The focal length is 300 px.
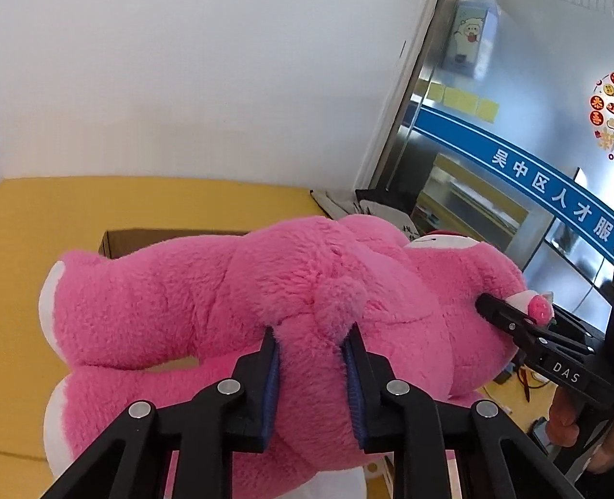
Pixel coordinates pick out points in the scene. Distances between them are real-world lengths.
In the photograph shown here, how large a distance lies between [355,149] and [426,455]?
3.677ft

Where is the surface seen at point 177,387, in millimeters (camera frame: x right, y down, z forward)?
(-64, 68, 125)

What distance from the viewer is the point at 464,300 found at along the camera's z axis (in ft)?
0.643

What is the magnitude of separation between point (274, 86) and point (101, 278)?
2.825ft

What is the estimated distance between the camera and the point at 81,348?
0.112 m

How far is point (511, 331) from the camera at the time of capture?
0.546 feet

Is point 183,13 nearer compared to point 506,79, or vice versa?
point 183,13

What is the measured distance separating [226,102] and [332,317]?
856 millimetres

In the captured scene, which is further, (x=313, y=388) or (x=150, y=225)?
(x=150, y=225)

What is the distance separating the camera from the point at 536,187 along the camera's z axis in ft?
2.106

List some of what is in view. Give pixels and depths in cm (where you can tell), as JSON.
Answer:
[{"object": "yellow table", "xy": [26, 219]}, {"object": "cardboard box", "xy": [132, 240], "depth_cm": 40.8}, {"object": "big pink plush bear", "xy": [229, 306], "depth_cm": 13.8}]

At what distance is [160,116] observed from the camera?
72.6 cm

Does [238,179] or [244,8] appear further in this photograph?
[238,179]

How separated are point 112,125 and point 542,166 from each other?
4.042 ft

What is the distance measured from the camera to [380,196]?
102.4 centimetres

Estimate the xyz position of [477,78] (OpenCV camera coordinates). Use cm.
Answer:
(58.3, -59.1, 77.4)

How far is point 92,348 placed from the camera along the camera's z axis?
0.115 meters

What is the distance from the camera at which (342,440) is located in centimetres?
10.6
